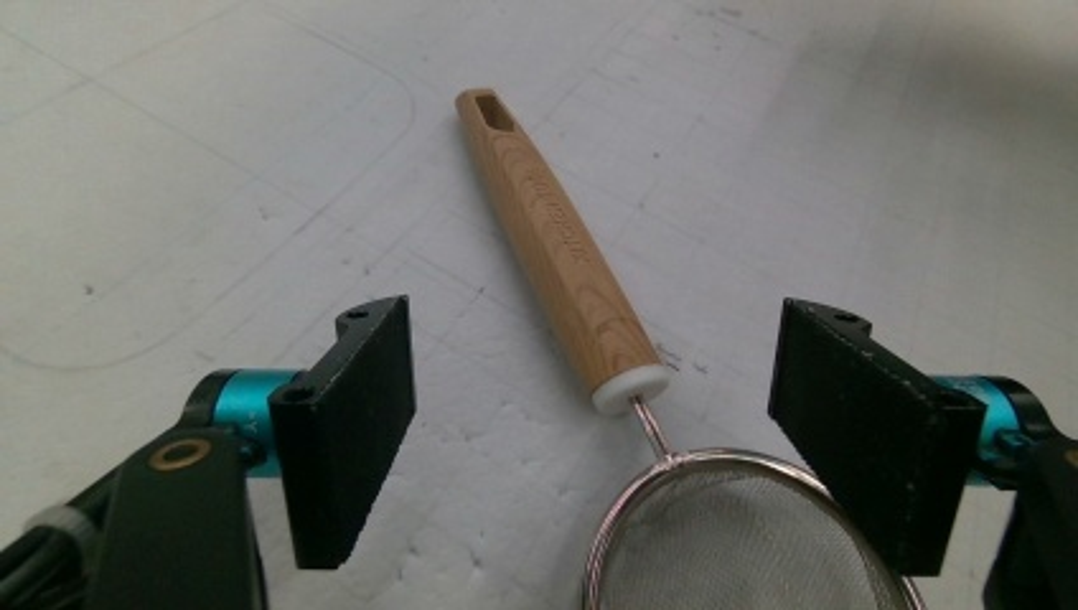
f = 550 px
Q: As the image shows it, is the handle left or right of the bowl located at (738,540)?
A: left
Q: Which vertical direction in the frame gets the handle over to the bowl located at (738,540)?
A: down
Q: Is the handle too broad to fit between fingers with a 0.01 metres opening?
A: yes
